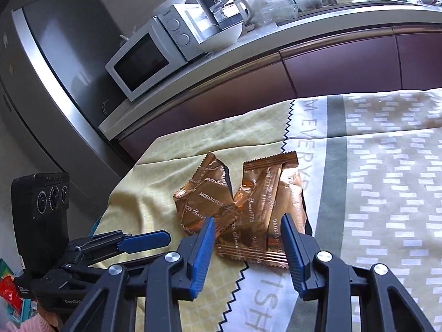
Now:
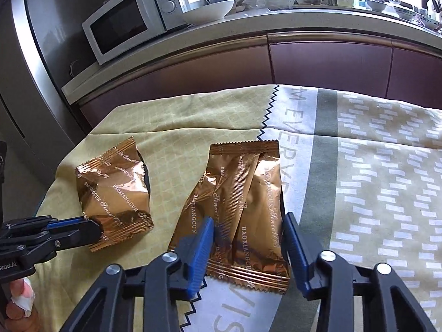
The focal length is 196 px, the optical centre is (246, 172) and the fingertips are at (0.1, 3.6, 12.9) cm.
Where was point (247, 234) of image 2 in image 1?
[276, 222]
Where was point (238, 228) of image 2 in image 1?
[270, 221]
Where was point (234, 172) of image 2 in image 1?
[264, 180]
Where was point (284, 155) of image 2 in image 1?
[304, 159]
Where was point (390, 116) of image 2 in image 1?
[392, 106]
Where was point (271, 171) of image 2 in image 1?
[293, 176]
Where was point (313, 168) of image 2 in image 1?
[327, 165]
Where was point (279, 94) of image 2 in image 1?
[295, 107]
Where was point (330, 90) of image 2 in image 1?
[337, 96]
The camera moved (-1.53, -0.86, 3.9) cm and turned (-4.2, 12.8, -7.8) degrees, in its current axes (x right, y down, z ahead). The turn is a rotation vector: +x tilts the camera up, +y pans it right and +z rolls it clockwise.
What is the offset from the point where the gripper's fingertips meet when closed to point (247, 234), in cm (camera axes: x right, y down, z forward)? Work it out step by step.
In image 1: (276, 222)
Lens distortion: small
With the camera's turn undone = (276, 222) rotated by (4.2, -12.8, 7.8) degrees = (226, 207)
Shift in y = 207 - 234 = -27 px
Pixels from centre = 207 - 172 = 35 px
Depth = (focal length · move down - pixels from centre · move ahead) / shift = (196 · (-0.86) - 35 · 3.9) / (-27) = (-168.56 - 136.5) / (-27) = -305.06 / (-27) = 11.3 cm
Right of the camera = (x - centre x) · depth / focal length = (247 - 246) · 11.3 / 196 = 0.1 cm
Down from the camera = (y - centre y) · depth / focal length = (234 - 172) · 11.3 / 196 = 3.6 cm
From the fingertips = (right, down, depth) - fingertips = (0.1, 3.6, 11.3) - (0.1, 3.6, 12.9) = (0.0, 0.0, -1.6) cm
Between the fingers? yes
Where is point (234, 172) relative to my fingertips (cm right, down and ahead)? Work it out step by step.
In image 1: (264, 180)
Lens distortion: small
With the camera's turn undone = (264, 180) rotated by (4.2, -12.8, 7.8) degrees = (220, 165)
Shift in x = 220 - 234 = -14 px
Pixels from centre = 220 - 246 = -26 px
Depth = (focal length · move right - pixels from centre · move ahead) / shift = (196 · (-1.53) - (-26) · 3.9) / (-14) = (-299.88 - (-101.4)) / (-14) = -198.48 / (-14) = 14.2 cm
Right of the camera = (x - centre x) · depth / focal length = (234 - 246) · 14.2 / 196 = -0.9 cm
Down from the camera = (y - centre y) · depth / focal length = (172 - 172) · 14.2 / 196 = 0.0 cm
From the fingertips = (right, down, depth) - fingertips = (-0.9, 0.0, 14.2) - (0.1, 3.6, 12.9) = (-1.0, -3.6, 1.3) cm
Between the fingers? no
